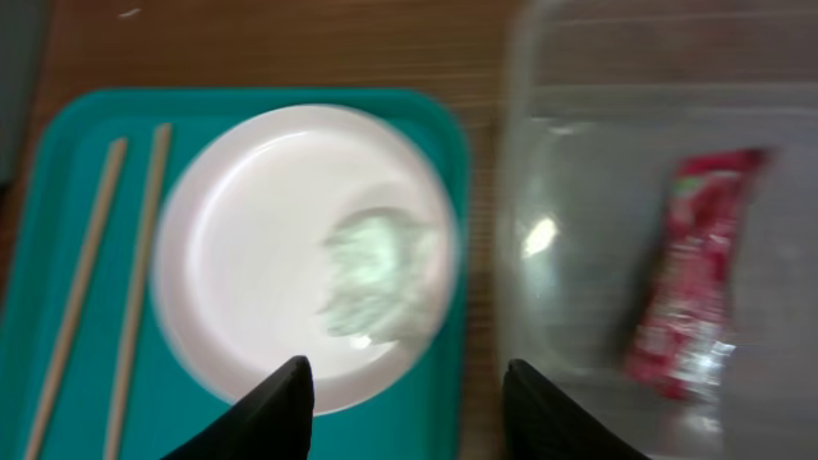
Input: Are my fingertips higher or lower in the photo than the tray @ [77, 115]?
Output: lower
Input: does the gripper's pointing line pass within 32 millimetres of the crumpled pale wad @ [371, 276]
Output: no
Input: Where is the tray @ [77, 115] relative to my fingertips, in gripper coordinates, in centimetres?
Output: left 24.0 centimetres, up 2.2 centimetres, forward 23.2 centimetres
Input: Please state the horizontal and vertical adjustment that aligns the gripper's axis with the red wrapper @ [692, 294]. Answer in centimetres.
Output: right 14.4 centimetres, down 4.5 centimetres
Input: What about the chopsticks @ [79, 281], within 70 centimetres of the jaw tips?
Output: yes
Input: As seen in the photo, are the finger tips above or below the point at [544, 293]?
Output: below
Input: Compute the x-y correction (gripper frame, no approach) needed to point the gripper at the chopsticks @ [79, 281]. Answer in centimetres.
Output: left 22.7 centimetres, down 8.1 centimetres
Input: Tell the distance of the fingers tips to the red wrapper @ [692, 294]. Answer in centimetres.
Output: 18.4 centimetres
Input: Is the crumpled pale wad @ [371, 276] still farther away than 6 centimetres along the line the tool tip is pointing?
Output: yes
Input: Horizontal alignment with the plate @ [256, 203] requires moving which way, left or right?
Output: left
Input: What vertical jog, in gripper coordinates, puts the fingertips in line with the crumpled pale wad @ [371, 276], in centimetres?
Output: down 6.1 centimetres
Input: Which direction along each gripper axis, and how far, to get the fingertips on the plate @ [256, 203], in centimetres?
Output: left 9.9 centimetres, down 2.7 centimetres, forward 18.1 centimetres
